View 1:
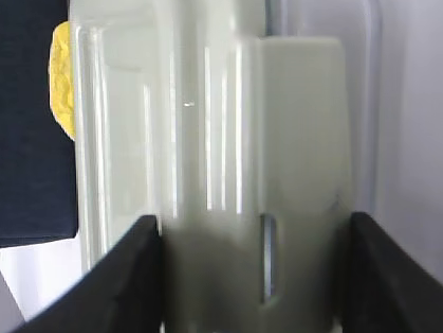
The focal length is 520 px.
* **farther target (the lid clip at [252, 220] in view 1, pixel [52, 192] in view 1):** Pixel [52, 192] in view 1.
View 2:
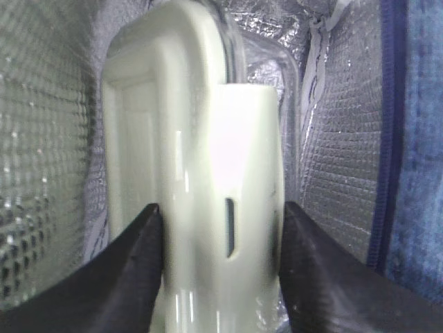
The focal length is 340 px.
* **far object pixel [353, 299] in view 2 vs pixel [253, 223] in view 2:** Pixel [253, 223] in view 2.
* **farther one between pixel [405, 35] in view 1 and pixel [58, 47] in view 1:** Pixel [58, 47] in view 1.
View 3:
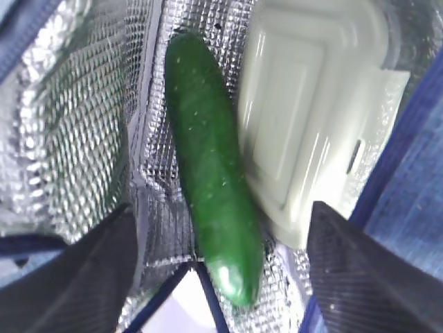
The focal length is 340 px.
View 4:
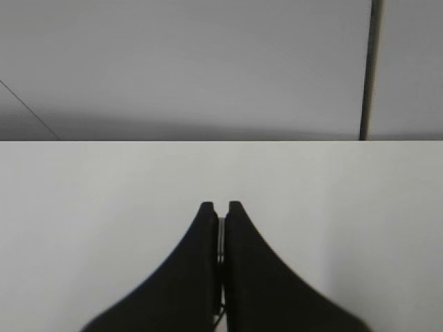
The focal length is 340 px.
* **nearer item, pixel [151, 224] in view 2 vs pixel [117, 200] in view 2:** Pixel [151, 224] in view 2.
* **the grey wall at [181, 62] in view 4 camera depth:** 0.312 m.
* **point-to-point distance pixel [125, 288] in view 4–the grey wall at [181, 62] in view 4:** 0.202 m.
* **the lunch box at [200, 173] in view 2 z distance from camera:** 0.091 m.
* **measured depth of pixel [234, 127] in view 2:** 0.089 m.
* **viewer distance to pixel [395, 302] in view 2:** 0.064 m.
